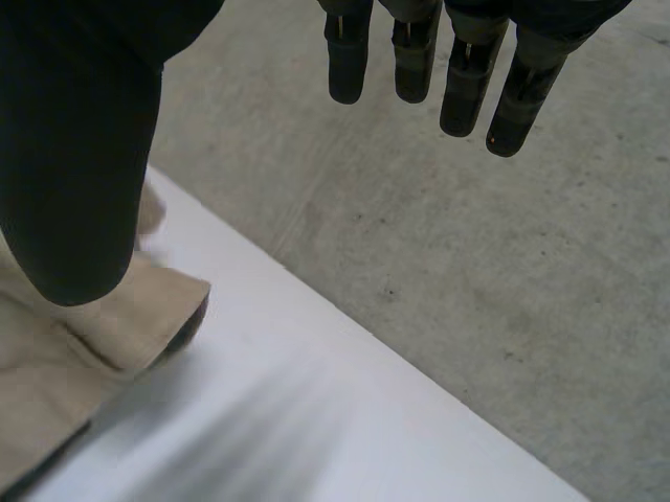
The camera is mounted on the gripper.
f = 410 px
<question>closer to camera: the point at (398, 180) or the table at (314, 418)?
A) the table at (314, 418)
B) the point at (398, 180)</question>
<answer>A)</answer>
<question>what depth is the point at (520, 453) at
A) 61.5 cm
B) 30.7 cm</question>
<answer>A)</answer>
<question>Work out how far the point at (342, 437) is from the table at (314, 418).
A) 1.7 cm
B) 7.1 cm
C) 3.5 cm</question>
<answer>C)</answer>
<question>Tell me the distance from the viewpoint to the point at (389, 377).
A) 59.6 cm
B) 122.3 cm</question>
<answer>A)</answer>
<question>Looking at this photo, what's the depth of the point at (342, 437)?
A) 20.7 cm
B) 10.2 cm
C) 42.3 cm</question>
<answer>C)</answer>
<question>Camera-wise, the point at (159, 235) or the point at (355, 198), which is closer?
A) the point at (355, 198)
B) the point at (159, 235)</question>
<answer>B)</answer>
<question>Estimate depth: the point at (592, 311).
A) 58.4 cm
B) 41.5 cm
C) 29.6 cm
D) 82.1 cm</question>
<answer>A)</answer>
<question>From the point at (159, 235), how far is the point at (389, 377)?
A) 38.9 cm
B) 22.5 cm</question>
<answer>A)</answer>
